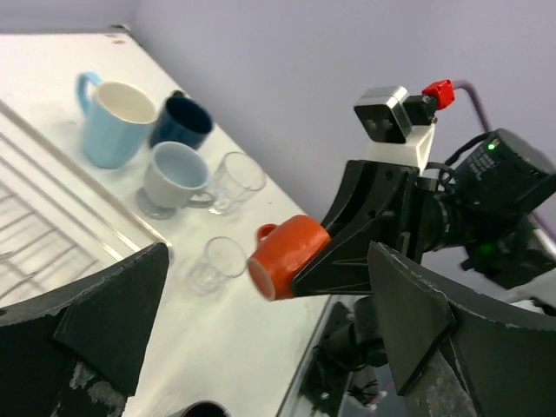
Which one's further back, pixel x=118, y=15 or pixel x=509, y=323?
Pixel x=118, y=15.
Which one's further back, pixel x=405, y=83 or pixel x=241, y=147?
Pixel x=241, y=147.
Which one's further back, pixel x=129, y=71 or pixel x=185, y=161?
Pixel x=129, y=71.
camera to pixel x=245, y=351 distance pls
47.8 centimetres.
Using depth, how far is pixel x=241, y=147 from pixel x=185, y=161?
32.5 centimetres.
